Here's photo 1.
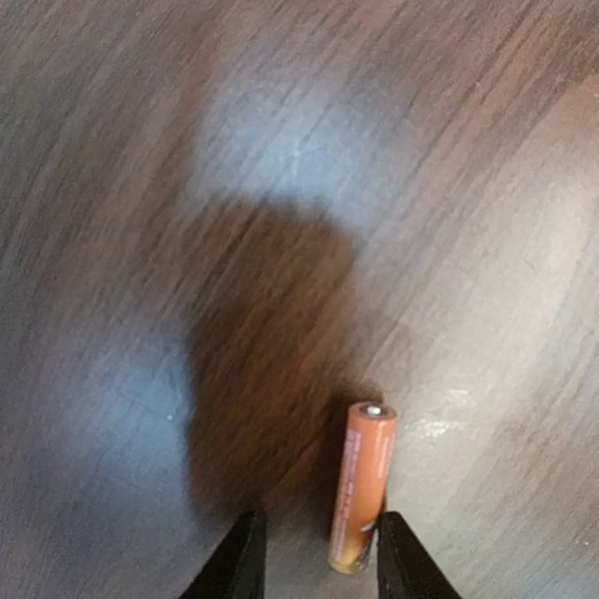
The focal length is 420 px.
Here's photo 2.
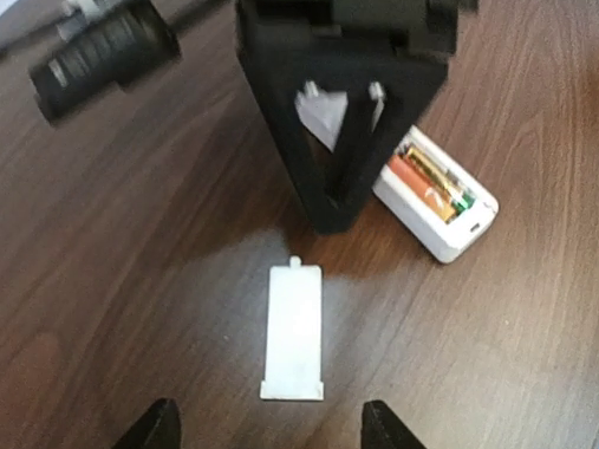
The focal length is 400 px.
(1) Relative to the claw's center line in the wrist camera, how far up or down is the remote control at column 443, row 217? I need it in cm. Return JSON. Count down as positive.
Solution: {"down_cm": -1.7}
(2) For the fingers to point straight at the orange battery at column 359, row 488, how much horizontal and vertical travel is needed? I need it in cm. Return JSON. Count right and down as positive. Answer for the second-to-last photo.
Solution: {"right_cm": 0.8, "down_cm": -1.7}
